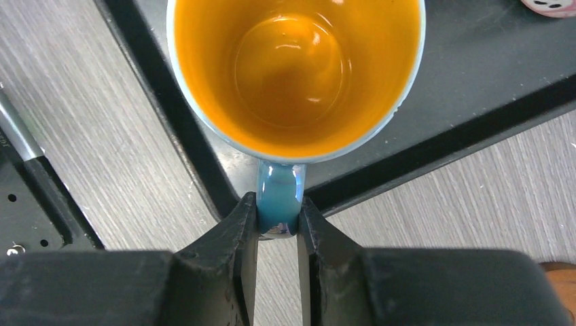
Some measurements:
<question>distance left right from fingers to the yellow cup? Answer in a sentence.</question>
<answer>It comes to 0.9 centimetres right.</answer>
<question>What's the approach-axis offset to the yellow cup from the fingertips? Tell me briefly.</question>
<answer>About 5.1 centimetres along the axis.</answer>
